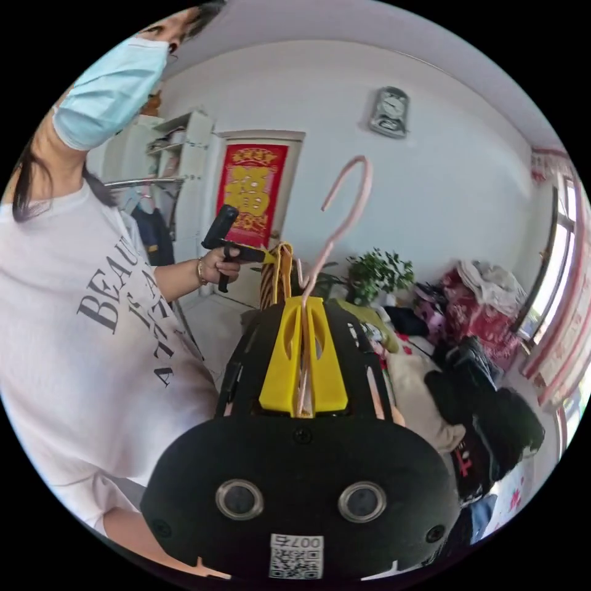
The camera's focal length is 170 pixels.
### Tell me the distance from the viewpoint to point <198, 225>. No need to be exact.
about 1.9 m

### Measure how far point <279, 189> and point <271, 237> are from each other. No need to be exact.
about 0.6 m

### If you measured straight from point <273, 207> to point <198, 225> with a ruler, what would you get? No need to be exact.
about 1.0 m

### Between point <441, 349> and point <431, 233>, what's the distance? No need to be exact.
about 1.1 m

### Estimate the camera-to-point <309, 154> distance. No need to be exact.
about 1.3 m

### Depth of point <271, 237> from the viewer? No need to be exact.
about 1.9 m

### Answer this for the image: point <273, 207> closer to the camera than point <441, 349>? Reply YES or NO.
NO

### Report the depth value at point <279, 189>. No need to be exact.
about 1.6 m

